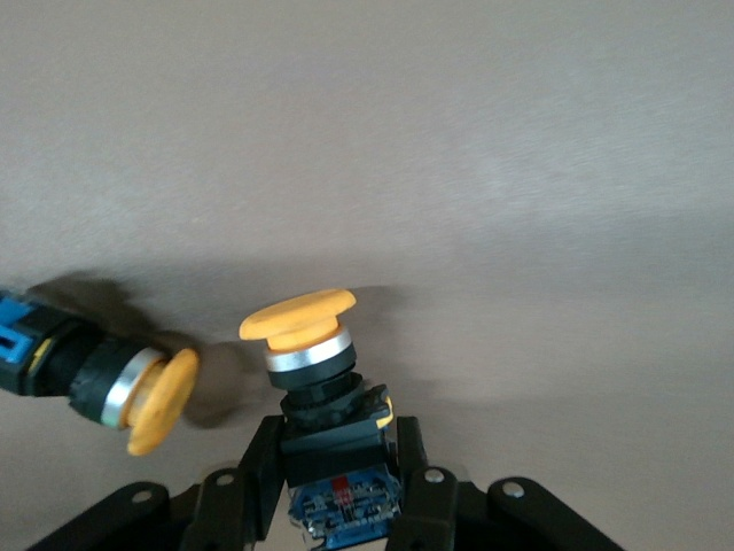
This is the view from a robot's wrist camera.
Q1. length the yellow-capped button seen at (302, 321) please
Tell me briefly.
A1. It measures roughly 33 mm.

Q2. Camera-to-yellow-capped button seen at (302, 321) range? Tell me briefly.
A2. Depth: 134 mm.

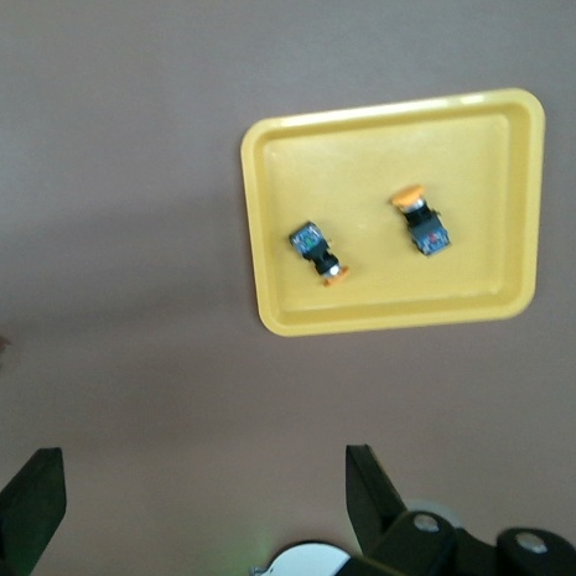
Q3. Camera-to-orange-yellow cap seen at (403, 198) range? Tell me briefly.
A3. Depth: 550 mm.

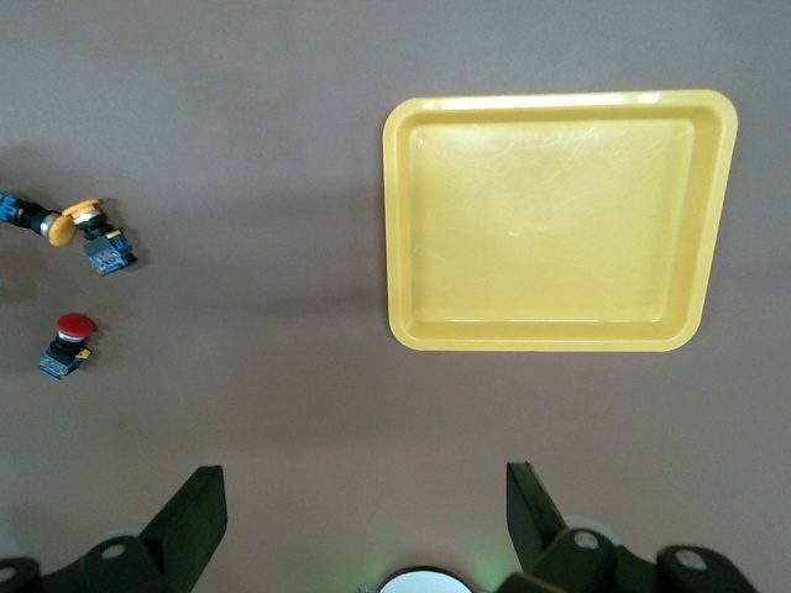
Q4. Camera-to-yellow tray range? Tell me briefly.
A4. Depth: 505 mm.

